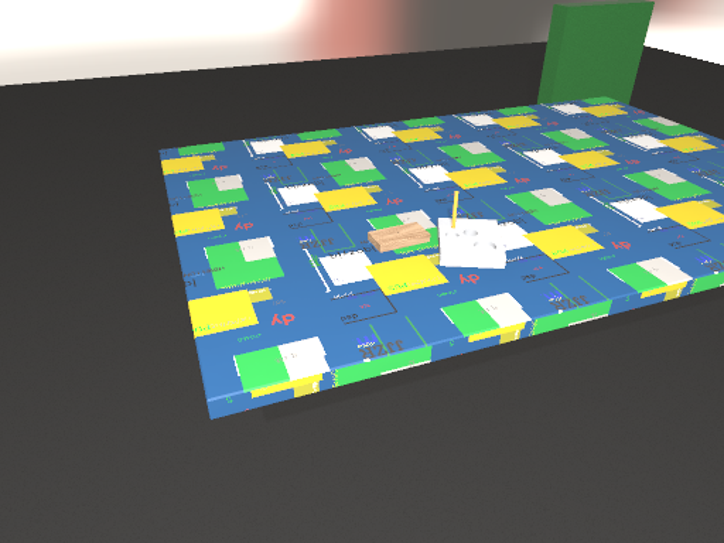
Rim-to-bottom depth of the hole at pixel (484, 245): 0.7 cm
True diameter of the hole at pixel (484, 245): 3.2 cm
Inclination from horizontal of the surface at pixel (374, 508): 0°
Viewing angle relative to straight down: 57°
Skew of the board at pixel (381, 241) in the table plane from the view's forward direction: 66°
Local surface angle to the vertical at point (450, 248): 89°
